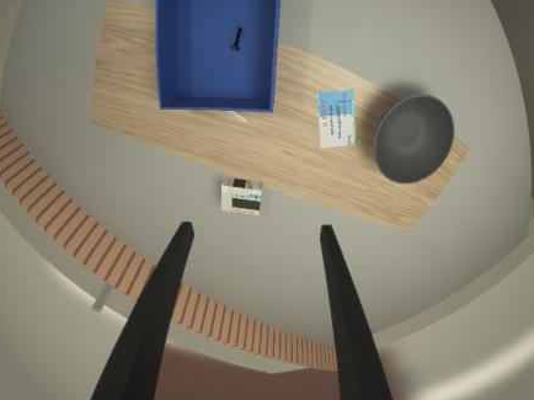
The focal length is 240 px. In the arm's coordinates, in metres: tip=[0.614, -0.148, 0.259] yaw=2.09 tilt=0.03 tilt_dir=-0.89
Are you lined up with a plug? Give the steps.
Plug: pixel (238, 116)
Spot straight below the gripper: (272, 108)
Gap right in the picture ≈ -0.049 m
Gap up in the picture ≈ -0.009 m
Picture right, in the arm's axes = (cos(yaw), sin(yaw)) = (cos(2.09), sin(2.09)) = (-0.496, 0.868)
Picture up, in the arm's axes = (-sin(yaw), cos(yaw)) = (-0.868, -0.496)
Move = gap right * picture right + gap up * picture up = -0.049 * (-0.496, 0.868) + (-0.009) * (-0.868, -0.496) = (0.032, -0.038) m
Target = tip + move = (0.614, -0.148) + (0.032, -0.038) = (0.646, -0.186) m
Length of the move = sqrt(0.032^2 + (-0.038)^2) = 0.050 m
Lined up (within 0.02 m)? 0.050 >= 0.02, so no
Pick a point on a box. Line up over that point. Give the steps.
Box: pixel (241, 196)
Spot straight below the gripper: (272, 108)
Gap right in the picture ≈ -0.049 m
Gap up in the picture ≈ -0.136 m
Picture right, in the arm's axes = (cos(yaw), sin(yaw)) = (cos(2.09), sin(2.09)) = (-0.496, 0.868)
Picture up, in the arm's axes = (-sin(yaw), cos(yaw)) = (-0.868, -0.496)
Move = gap right * picture right + gap up * picture up = -0.049 * (-0.496, 0.868) + (-0.136) * (-0.868, -0.496) = (0.142, 0.025) m
Target = tip + move = (0.614, -0.148) + (0.142, 0.025) = (0.756, -0.123) m
Length of the move = sqrt(0.142^2 + 0.025^2) = 0.144 m
Already lined up (within 0.02 m)? 0.144 >= 0.02, so no
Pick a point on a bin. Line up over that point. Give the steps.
Bin: pixel (209, 36)
Spot straight below the gripper: (272, 108)
Gap right in the picture ≈ -0.085 m
Gap up in the picture ≈ 0.106 m
Picture right, in the arm's axes = (cos(yaw), sin(yaw)) = (cos(2.09), sin(2.09)) = (-0.496, 0.868)
Picture up, in the arm's axes = (-sin(yaw), cos(yaw)) = (-0.868, -0.496)
Move = gap right * picture right + gap up * picture up = -0.085 * (-0.496, 0.868) + 0.106 * (-0.868, -0.496) = (-0.050, -0.126) m
Target = tip + move = (0.614, -0.148) + (-0.050, -0.126) = (0.564, -0.274) m
Length of the move = sqrt((-0.050)^2 + (-0.126)^2) = 0.136 m
Already lined up (within 0.02 m)? 0.136 >= 0.02, so no
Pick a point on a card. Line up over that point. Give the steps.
Card: pixel (336, 118)
Spot straight below the gripper: (272, 108)
Gap right in the picture ≈ 0.093 m
Gap up in the picture ≈ -0.013 m
Picture right, in the arm's axes = (cos(yaw), sin(yaw)) = (cos(2.09), sin(2.09)) = (-0.496, 0.868)
Picture up, in the arm's axes = (-sin(yaw), cos(yaw)) = (-0.868, -0.496)
Move = gap right * picture right + gap up * picture up = 0.093 * (-0.496, 0.868) + (-0.013) * (-0.868, -0.496) = (-0.035, 0.087) m
Target = tip + move = (0.614, -0.148) + (-0.035, 0.087) = (0.579, -0.061) m
Length of the move = sqrt((-0.035)^2 + 0.087^2) = 0.094 m
Already lined up (within 0.02 m)? 0.094 >= 0.02, so no
